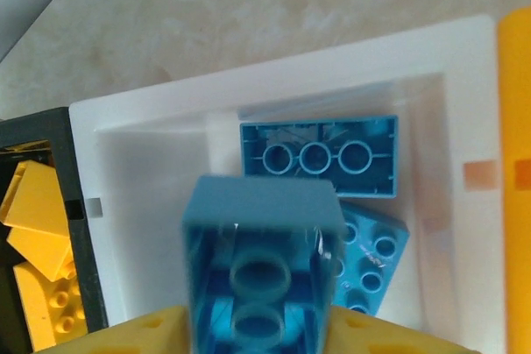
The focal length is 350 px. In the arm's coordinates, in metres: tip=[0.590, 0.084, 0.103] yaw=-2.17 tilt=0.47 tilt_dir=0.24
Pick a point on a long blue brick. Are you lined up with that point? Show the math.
Long blue brick: pixel (261, 242)
Going straight down, the gripper lands at: (254, 322)
Gap right in the image ≈ 0.007 m
Gap up in the image ≈ 0.027 m
Image right, in the arm's axes = (cos(yaw), sin(yaw)) = (cos(-2.17), sin(-2.17)) = (-0.564, -0.826)
Image up, in the arm's axes = (-sin(yaw), cos(yaw)) = (0.826, -0.564)
Move = gap right · image right + gap up · image up = 0.007 · (-0.564, -0.826) + 0.027 · (0.826, -0.564) = (0.018, -0.021) m
Goal = tip + move = (0.590, 0.084) + (0.018, -0.021) = (0.608, 0.063) m
Length of the move = √(0.018² + (-0.021)²) = 0.028 m
Lined up (within 0.02 m)? 0.028 ≥ 0.02, so no
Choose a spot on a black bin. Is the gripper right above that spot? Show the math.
Black bin: pixel (81, 258)
Going straight down, the gripper lands at: (254, 322)
Gap right in the image ≈ -0.068 m
Gap up in the image ≈ 0.008 m
Image right, in the arm's axes = (cos(yaw), sin(yaw)) = (cos(-2.17), sin(-2.17)) = (-0.564, -0.826)
Image up, in the arm's axes = (-sin(yaw), cos(yaw)) = (0.826, -0.564)
Move = gap right · image right + gap up · image up = -0.068 · (-0.564, -0.826) + 0.008 · (0.826, -0.564) = (0.045, 0.052) m
Goal = tip + move = (0.590, 0.084) + (0.045, 0.052) = (0.635, 0.136) m
Length of the move = √(0.045² + 0.052²) = 0.069 m
Lined up (within 0.02 m)? 0.069 ≥ 0.02, so no
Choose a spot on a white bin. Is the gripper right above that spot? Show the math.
White bin: pixel (148, 127)
Going straight down, the gripper lands at: (254, 322)
Gap right in the image ≈ -0.040 m
Gap up in the image ≈ 0.053 m
Image right, in the arm's axes = (cos(yaw), sin(yaw)) = (cos(-2.17), sin(-2.17)) = (-0.564, -0.826)
Image up, in the arm's axes = (-sin(yaw), cos(yaw)) = (0.826, -0.564)
Move = gap right · image right + gap up · image up = -0.040 · (-0.564, -0.826) + 0.053 · (0.826, -0.564) = (0.066, 0.003) m
Goal = tip + move = (0.590, 0.084) + (0.066, 0.003) = (0.656, 0.087) m
Length of the move = √(0.066² + 0.003²) = 0.066 m
Lined up (within 0.02 m)? 0.066 ≥ 0.02, so no
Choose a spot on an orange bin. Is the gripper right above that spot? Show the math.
Orange bin: pixel (515, 153)
Going straight down, the gripper lands at: (254, 322)
Gap right in the image ≈ 0.057 m
Gap up in the image ≈ 0.045 m
Image right, in the arm's axes = (cos(yaw), sin(yaw)) = (cos(-2.17), sin(-2.17)) = (-0.564, -0.826)
Image up, in the arm's axes = (-sin(yaw), cos(yaw)) = (0.826, -0.564)
Move = gap right · image right + gap up · image up = 0.057 · (-0.564, -0.826) + 0.045 · (0.826, -0.564) = (0.005, -0.072) m
Goal = tip + move = (0.590, 0.084) + (0.005, -0.072) = (0.595, 0.012) m
Length of the move = √(0.005² + (-0.072)²) = 0.072 m
Lined up (within 0.02 m)? 0.072 ≥ 0.02, so no
